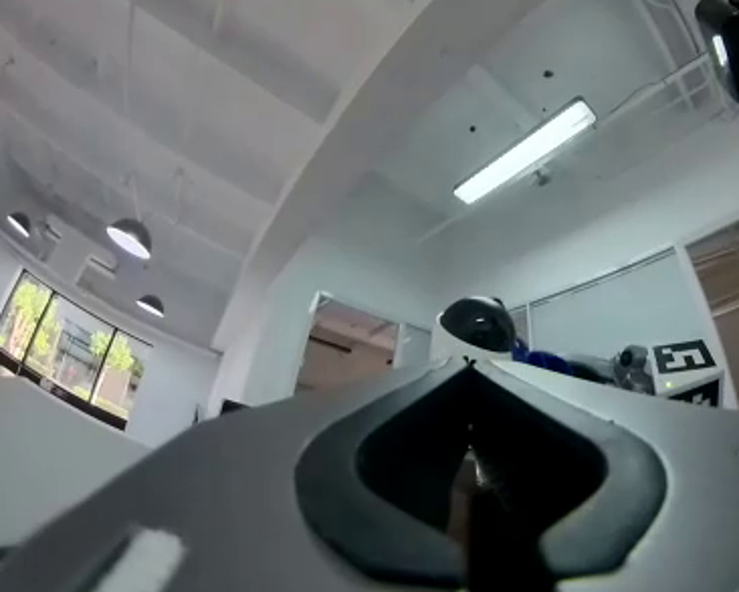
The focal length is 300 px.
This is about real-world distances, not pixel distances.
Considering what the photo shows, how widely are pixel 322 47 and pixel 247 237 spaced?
9.522 feet

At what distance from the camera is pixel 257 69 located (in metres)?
2.390

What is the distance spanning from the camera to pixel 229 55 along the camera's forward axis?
7.495 ft

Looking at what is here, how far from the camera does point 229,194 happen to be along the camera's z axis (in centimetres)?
380.0

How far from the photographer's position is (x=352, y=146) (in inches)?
42.26

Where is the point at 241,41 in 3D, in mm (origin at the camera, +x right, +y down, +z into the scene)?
(-1310, -2093, 2159)

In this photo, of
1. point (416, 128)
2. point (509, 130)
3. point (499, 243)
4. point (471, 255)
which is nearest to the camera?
point (509, 130)

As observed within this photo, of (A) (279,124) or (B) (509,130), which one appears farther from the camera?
(A) (279,124)

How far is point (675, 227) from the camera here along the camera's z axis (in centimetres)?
144.7

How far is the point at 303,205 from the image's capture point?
149.1cm

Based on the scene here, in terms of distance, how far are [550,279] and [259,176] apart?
11.157 feet

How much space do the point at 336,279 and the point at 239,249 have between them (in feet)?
7.264

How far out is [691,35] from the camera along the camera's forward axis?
2.572 feet

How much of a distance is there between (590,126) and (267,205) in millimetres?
3645

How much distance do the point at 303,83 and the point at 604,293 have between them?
3165 millimetres

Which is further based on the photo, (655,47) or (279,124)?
(279,124)

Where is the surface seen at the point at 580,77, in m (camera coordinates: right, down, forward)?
(1.662, -1.769, 1.654)

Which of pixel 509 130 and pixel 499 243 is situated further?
pixel 499 243

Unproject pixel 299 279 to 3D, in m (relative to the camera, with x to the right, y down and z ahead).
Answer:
(-0.673, -0.144, 3.084)

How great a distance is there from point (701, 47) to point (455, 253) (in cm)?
329.1

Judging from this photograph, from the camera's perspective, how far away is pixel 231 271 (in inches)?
199.14

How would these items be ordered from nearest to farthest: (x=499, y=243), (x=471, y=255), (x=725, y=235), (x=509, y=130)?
(x=725, y=235), (x=509, y=130), (x=499, y=243), (x=471, y=255)

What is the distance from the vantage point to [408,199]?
376.1cm
